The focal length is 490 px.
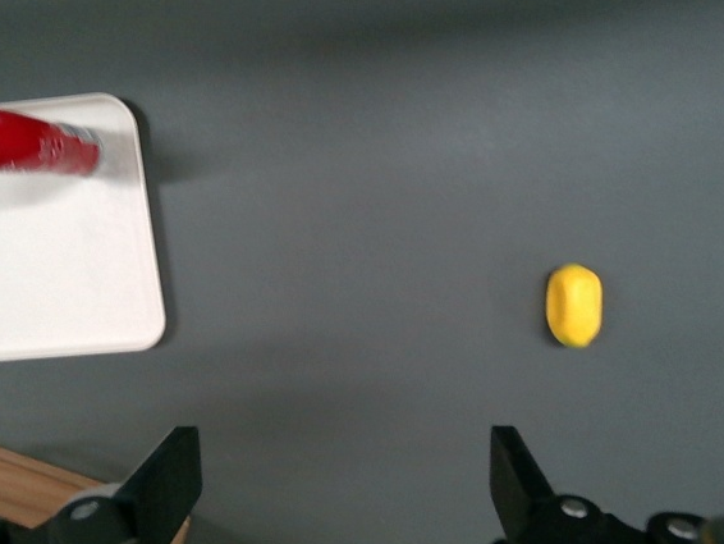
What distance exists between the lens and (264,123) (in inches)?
19.53

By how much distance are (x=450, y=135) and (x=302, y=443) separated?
36.2 cm

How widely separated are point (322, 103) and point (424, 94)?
101 millimetres

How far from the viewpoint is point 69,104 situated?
1.642 feet

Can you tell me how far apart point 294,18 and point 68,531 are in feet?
1.612

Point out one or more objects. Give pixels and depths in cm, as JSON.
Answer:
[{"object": "tray", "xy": [58, 278], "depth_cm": 52.5}]

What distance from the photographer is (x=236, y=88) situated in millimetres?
493

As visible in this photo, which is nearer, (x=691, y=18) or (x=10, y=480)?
(x=691, y=18)

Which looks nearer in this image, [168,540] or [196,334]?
[168,540]

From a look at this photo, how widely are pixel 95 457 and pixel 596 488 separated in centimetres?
55.6

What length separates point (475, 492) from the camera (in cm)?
54.0

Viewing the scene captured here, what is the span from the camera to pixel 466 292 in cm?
51.2

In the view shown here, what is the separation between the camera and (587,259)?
502 mm

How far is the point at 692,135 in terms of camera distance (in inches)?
18.97

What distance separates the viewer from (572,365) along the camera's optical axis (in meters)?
0.517

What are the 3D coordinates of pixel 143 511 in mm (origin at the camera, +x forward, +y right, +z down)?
(109, -48, 53)

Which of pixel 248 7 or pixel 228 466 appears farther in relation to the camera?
pixel 228 466

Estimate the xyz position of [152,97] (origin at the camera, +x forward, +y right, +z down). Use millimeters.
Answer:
(497, -211, -176)
